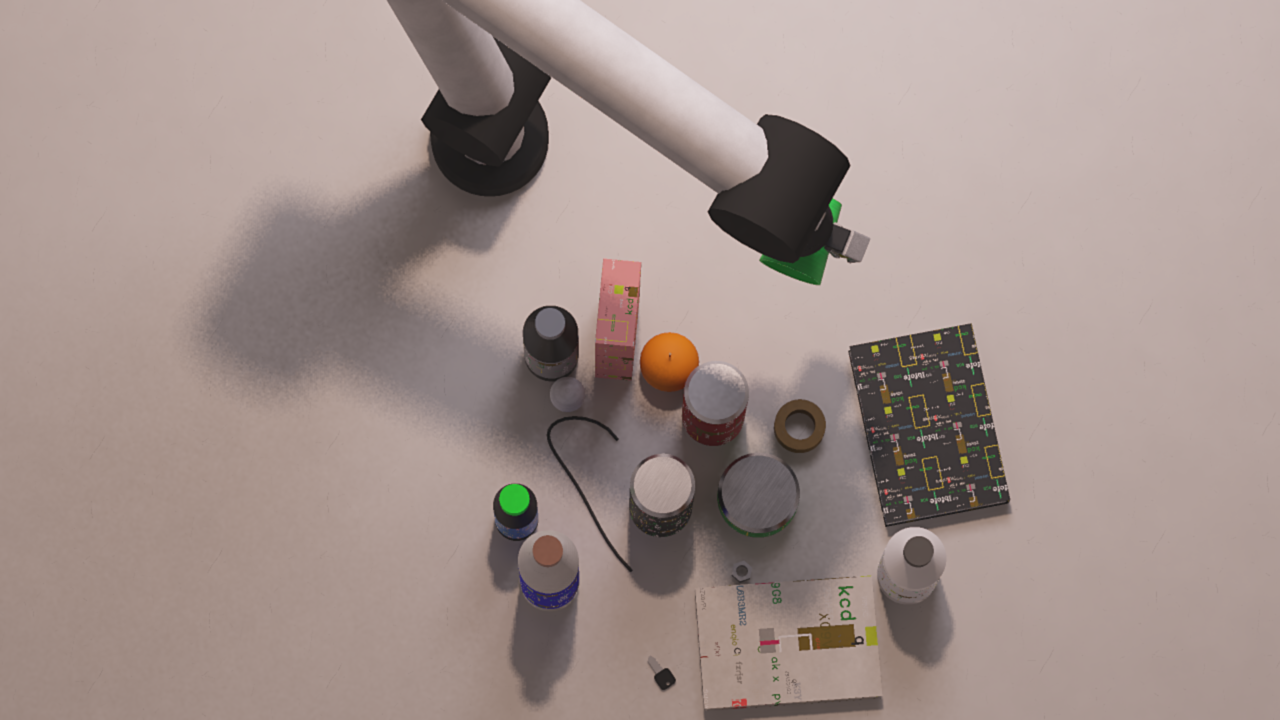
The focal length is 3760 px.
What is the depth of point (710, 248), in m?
3.976
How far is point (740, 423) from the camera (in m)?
3.875
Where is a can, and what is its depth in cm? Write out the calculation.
Position in the image: (758, 495)
Edges: (758, 453), (758, 537)
Apparent size = 537 − 453 = 84 px
Actual size ≈ 8.8 cm
Distance from the camera = focal length × actual size ÷ apparent size = 3760 × 8.8 ÷ 84 = 393.9 cm
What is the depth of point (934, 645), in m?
3.886
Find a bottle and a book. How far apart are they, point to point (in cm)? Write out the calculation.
Bottle: pixel (911, 565), depth ≈ 376.7 cm
Book: pixel (788, 643), depth ≈ 386.4 cm
Gap in the image plane ≈ 14.7 cm
Depth gap = 386.4 − 376.7 = 9.7 cm
Distance = √(gap in the image plane² + depth gap²) = √(14.7² + 9.7²) = 17.6 cm
